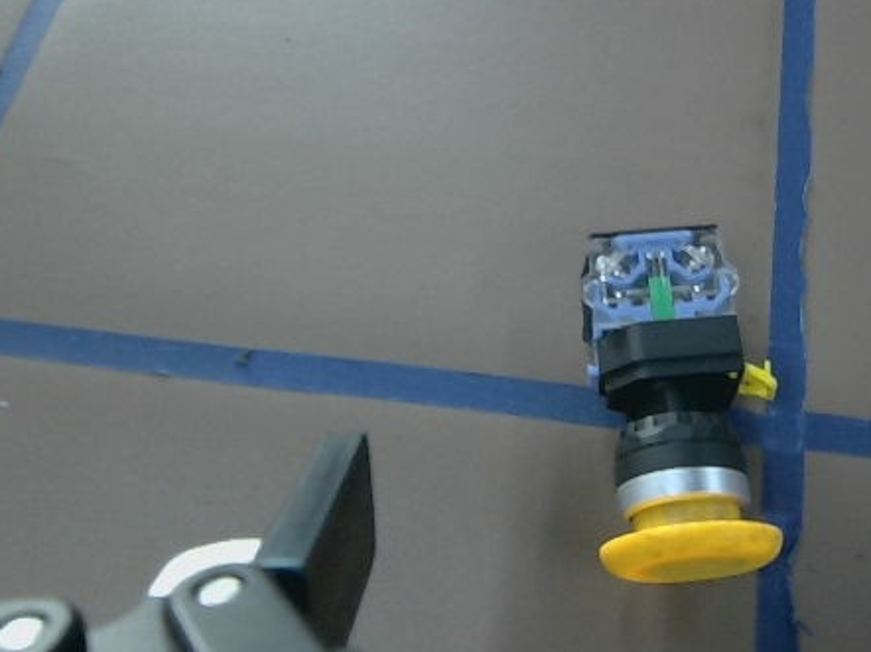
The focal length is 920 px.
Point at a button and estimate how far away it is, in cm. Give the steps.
Pixel: (670, 400)
Opposite edges: (671, 230), (696, 581)
Apparent size = √((696 - 671)² + (581 - 230)²) = 352 px
Physical size ≈ 8.0 cm
Distance from the camera = focal length × physical size / apparent size = 920 × 8.0 / 352 = 20.9 cm
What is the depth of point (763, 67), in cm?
27.9
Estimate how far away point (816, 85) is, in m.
0.276
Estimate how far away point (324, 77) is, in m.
0.281
